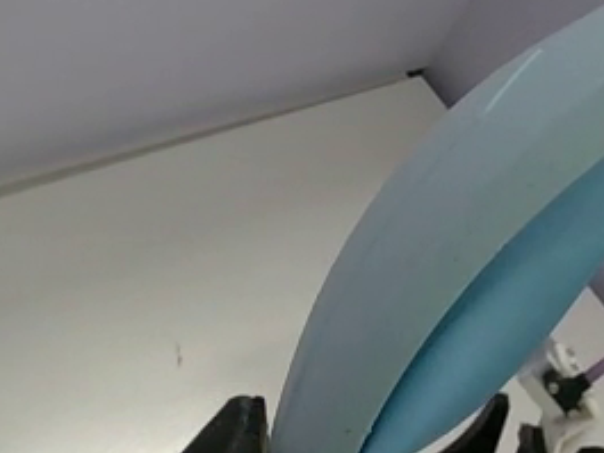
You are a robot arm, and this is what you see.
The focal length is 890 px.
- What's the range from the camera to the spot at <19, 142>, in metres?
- 0.729m
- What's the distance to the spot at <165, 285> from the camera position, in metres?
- 0.749m
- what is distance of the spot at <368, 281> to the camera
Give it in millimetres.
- 98mm
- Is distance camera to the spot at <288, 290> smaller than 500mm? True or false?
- False
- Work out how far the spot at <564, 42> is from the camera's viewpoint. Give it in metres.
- 0.101m
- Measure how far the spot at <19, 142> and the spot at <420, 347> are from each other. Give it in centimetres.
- 67.8cm
